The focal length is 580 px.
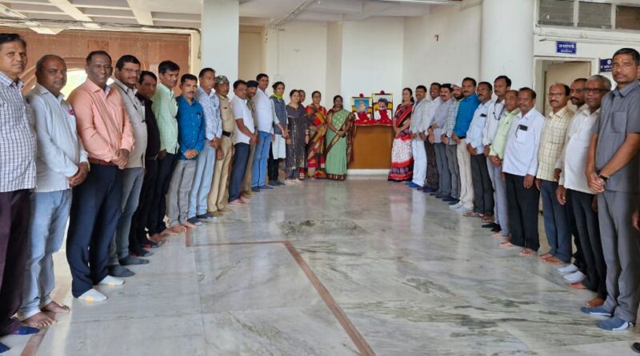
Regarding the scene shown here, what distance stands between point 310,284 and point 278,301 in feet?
1.35

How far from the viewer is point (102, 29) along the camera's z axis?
43.7 ft

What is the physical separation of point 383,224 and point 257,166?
273cm

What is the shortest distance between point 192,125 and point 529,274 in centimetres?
312

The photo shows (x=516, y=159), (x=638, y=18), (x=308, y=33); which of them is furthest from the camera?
(x=308, y=33)

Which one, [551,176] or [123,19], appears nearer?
[551,176]

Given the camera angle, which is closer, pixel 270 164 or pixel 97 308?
pixel 97 308

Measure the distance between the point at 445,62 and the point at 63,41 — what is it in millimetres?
10234

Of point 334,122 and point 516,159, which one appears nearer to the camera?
point 516,159

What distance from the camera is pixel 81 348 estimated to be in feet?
9.36

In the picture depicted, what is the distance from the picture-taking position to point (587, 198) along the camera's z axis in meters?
3.72

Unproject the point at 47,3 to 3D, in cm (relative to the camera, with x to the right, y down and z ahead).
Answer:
(-491, -314, 1036)

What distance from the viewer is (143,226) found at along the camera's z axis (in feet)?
15.5

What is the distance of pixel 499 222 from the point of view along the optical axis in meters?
5.64

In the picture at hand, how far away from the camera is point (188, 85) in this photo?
5172 millimetres

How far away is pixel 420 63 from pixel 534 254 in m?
6.00

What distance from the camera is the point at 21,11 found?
445 inches

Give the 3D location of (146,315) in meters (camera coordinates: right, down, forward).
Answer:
(-1.00, 0.79, 3.31)

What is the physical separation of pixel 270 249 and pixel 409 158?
4.79 m

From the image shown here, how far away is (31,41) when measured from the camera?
47.2 feet

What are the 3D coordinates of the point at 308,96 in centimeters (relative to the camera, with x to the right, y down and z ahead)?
(-24, -170, 1198)

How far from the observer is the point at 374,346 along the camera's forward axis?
9.71 ft

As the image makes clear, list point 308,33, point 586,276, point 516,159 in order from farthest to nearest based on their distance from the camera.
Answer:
point 308,33, point 516,159, point 586,276
